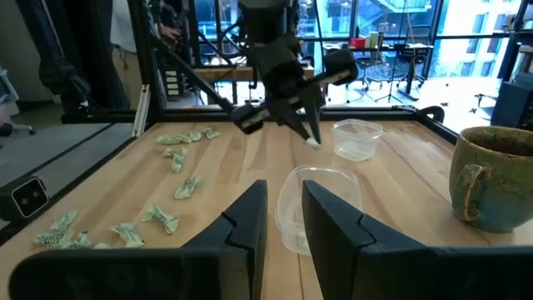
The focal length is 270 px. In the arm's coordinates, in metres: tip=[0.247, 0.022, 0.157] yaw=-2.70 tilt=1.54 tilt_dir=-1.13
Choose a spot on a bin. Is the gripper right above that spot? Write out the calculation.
Bin: pixel (292, 212)
Going straight down, the gripper lands: below the picture
Offset right in the picture ≈ 0.017 m
Offset up in the picture ≈ 0.221 m
Picture right, in the arm's axes = (cos(yaw), sin(yaw)) = (cos(-2.70), sin(-2.70)) = (-0.904, -0.427)
Picture up, in the arm's axes = (-sin(yaw), cos(yaw)) = (0.427, -0.904)
Move = offset right × picture right + offset up × picture up = 0.017 × (-0.904, -0.427) + 0.221 × (0.427, -0.904) = (0.079, -0.207) m
Goal = tip + move = (0.247, 0.022) + (0.079, -0.207) = (0.326, -0.185) m
Distance to move = √(0.079² + (-0.207)²) = 0.222 m
Lined up (within 0.02 m)? 0.222 ≥ 0.02, so no
